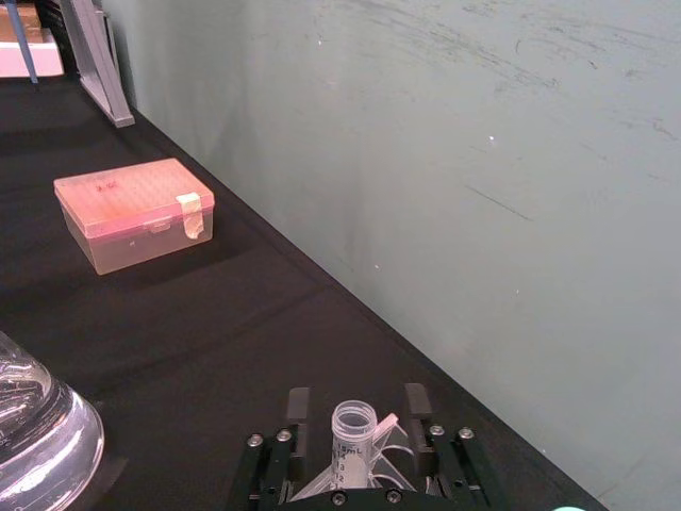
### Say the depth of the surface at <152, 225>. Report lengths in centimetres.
36.6

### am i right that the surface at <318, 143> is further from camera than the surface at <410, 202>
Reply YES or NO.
YES.

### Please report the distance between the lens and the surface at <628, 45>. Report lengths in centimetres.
46.5

